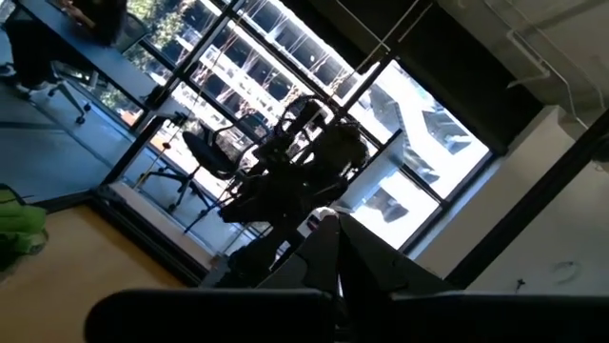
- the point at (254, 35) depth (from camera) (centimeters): 326
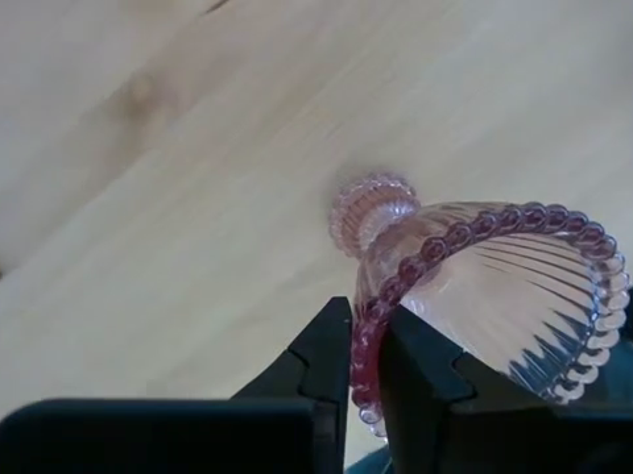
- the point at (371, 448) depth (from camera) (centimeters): 23
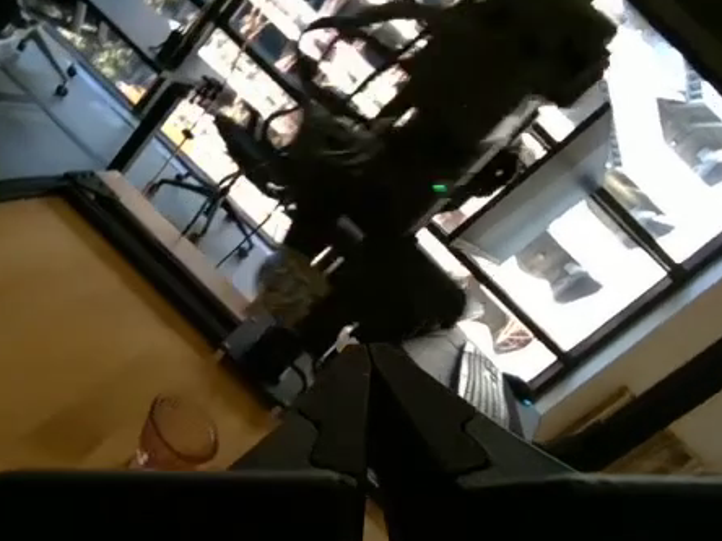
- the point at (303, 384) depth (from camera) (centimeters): 74
